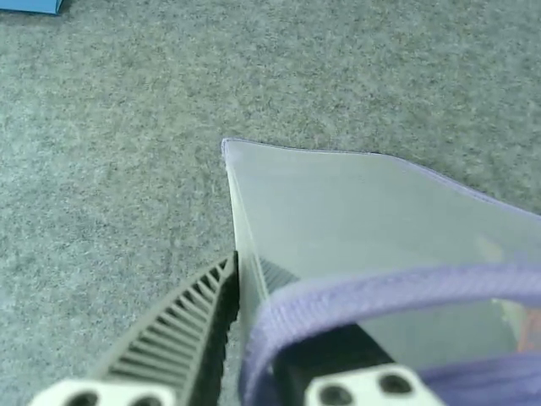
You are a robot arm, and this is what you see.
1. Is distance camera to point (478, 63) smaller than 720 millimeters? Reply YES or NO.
YES
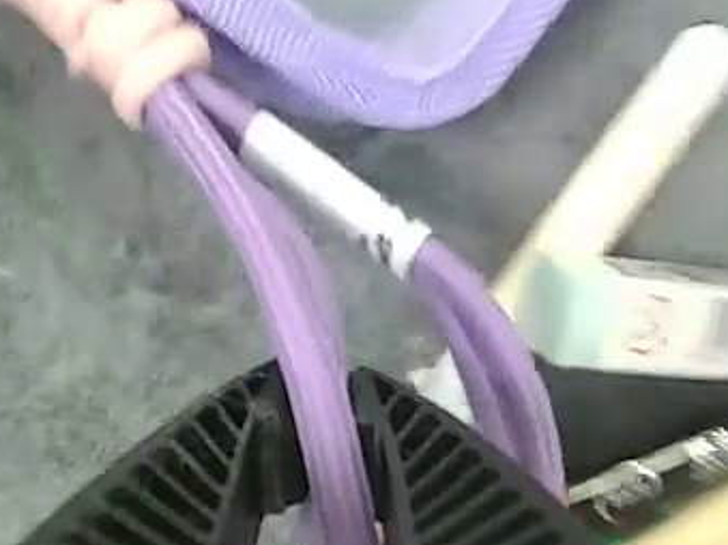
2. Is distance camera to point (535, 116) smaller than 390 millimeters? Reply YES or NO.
YES
